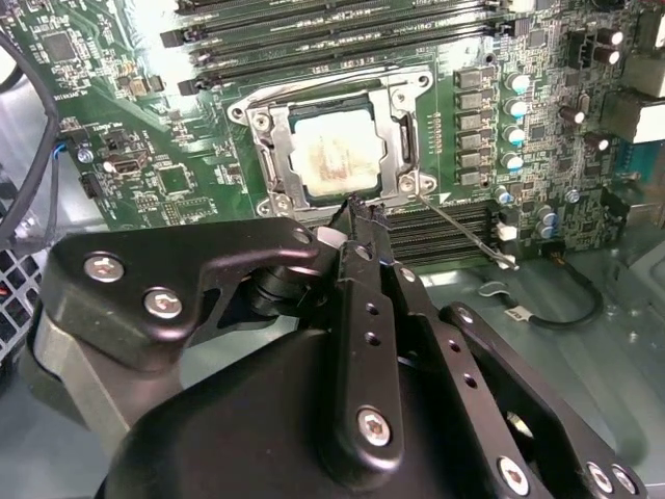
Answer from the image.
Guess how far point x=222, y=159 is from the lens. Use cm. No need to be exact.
In camera coordinates, point x=222, y=159 has a depth of 22 centimetres.
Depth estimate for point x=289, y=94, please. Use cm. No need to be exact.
Measured from the camera, point x=289, y=94 is 20 centimetres away.
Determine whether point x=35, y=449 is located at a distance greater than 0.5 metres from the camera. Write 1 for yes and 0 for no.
0
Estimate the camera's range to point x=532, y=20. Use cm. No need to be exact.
Along the camera's viewing axis, point x=532, y=20 is 19 centimetres out.
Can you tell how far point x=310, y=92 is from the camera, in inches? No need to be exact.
Along the camera's viewing axis, point x=310, y=92 is 8 inches out.
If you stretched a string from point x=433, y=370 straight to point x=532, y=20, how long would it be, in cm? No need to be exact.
Measured in 3D, the distance from point x=433, y=370 to point x=532, y=20 is 18 centimetres.
